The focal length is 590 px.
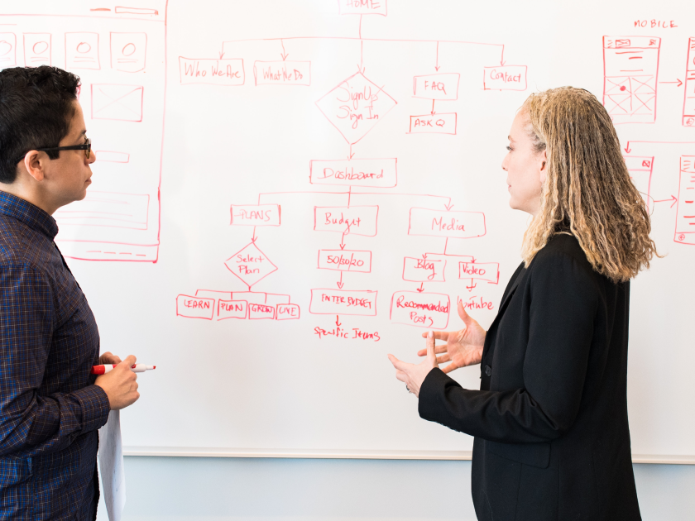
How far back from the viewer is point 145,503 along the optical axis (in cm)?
217

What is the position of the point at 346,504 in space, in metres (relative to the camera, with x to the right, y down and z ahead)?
(0.00, 0.88, 2.14)

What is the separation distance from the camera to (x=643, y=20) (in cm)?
190

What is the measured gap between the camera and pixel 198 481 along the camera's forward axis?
2148 mm

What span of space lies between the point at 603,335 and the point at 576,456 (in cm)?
27

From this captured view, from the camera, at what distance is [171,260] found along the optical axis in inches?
80.7

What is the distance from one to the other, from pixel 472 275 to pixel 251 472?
1057mm

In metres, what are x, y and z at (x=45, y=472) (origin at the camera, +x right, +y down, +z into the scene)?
(-0.65, 0.46, 1.31)

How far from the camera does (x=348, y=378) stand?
6.75 feet

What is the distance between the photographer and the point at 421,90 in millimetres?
1968

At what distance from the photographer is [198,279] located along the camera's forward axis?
6.74ft

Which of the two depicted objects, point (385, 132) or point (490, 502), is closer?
point (490, 502)

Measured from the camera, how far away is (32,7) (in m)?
2.00

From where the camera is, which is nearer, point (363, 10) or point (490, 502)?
point (490, 502)

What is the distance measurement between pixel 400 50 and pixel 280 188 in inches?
24.2

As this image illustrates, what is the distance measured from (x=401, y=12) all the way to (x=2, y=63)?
1339 mm

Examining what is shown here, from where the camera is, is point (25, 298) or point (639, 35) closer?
point (25, 298)

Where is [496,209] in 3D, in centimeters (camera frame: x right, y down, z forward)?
(51, -17, 198)

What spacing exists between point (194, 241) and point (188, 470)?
0.83 metres

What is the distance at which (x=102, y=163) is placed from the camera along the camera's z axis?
2032 millimetres

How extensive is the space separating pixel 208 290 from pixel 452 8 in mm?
1258
